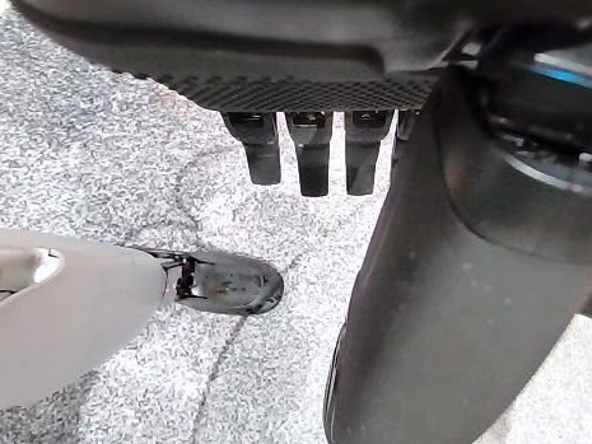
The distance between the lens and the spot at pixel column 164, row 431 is 44.1cm.
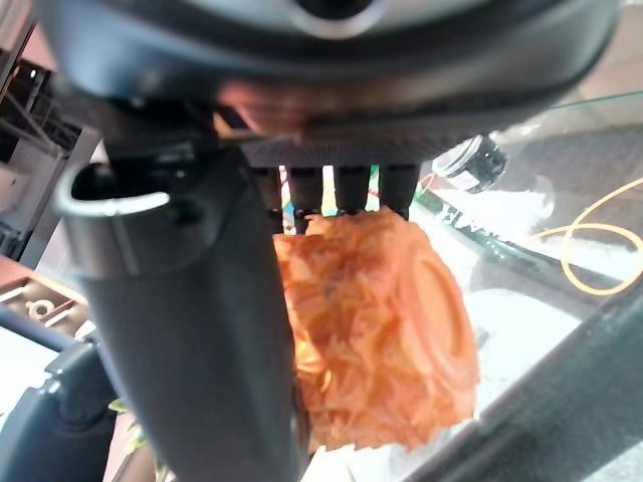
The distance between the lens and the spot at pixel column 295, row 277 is 9.8cm.
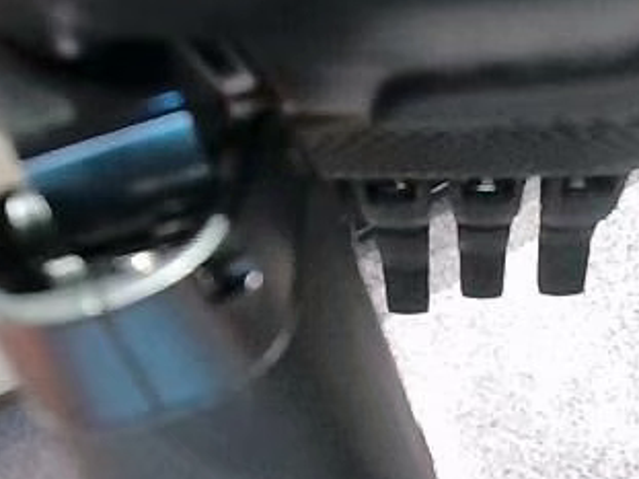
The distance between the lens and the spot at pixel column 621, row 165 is 6.9cm.
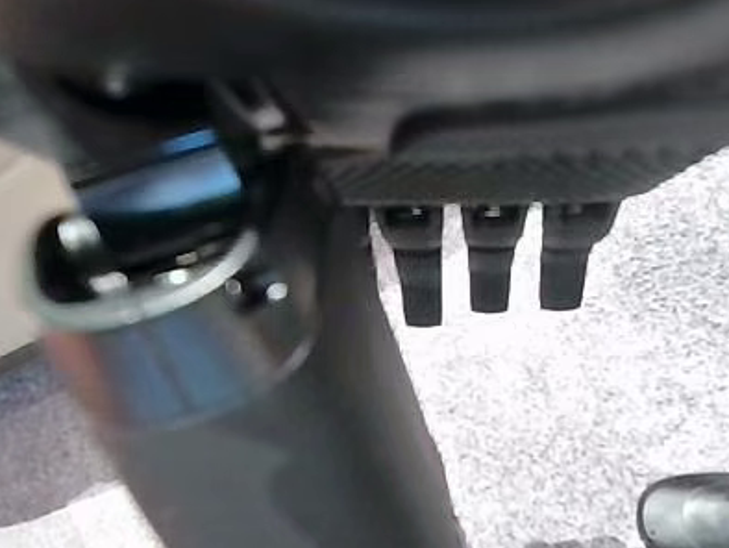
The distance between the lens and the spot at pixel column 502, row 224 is 12.6cm.
